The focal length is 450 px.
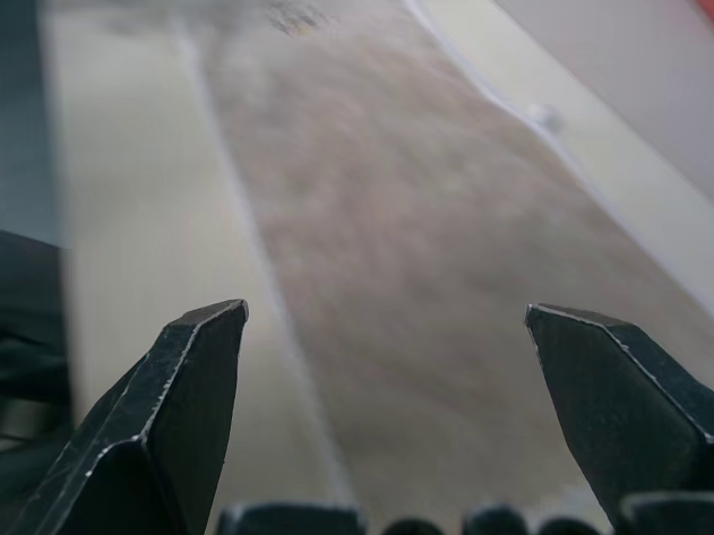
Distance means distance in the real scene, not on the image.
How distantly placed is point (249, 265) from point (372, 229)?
0.232 ft

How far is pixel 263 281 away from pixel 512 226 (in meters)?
0.143

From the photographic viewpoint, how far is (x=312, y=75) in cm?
32.7

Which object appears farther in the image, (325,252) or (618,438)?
(325,252)

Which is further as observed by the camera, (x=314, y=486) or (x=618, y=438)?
(x=314, y=486)

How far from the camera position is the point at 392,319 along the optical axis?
22.0cm

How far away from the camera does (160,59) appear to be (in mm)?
332

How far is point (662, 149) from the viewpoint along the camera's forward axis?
308mm

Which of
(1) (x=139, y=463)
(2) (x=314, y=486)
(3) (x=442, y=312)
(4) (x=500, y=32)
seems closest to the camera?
(1) (x=139, y=463)

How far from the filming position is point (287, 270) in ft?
0.768

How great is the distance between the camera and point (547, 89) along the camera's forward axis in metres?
0.339

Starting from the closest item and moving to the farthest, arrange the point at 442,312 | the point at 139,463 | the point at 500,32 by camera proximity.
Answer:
the point at 139,463 < the point at 442,312 < the point at 500,32

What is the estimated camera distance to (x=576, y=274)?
24.0 cm

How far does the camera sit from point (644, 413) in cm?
6.5

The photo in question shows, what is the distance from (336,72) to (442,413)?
0.255 metres

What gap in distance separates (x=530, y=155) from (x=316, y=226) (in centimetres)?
15.2

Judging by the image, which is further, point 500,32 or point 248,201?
point 500,32

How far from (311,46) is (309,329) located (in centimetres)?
24.2

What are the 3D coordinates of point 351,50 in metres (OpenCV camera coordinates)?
(-0.004, -0.170, 0.348)

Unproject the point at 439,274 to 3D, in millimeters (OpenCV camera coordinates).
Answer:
(44, 4, 236)

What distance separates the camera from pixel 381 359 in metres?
0.208

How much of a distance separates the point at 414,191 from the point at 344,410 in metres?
0.137

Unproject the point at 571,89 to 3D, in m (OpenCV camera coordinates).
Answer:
(0.166, -0.137, 0.342)
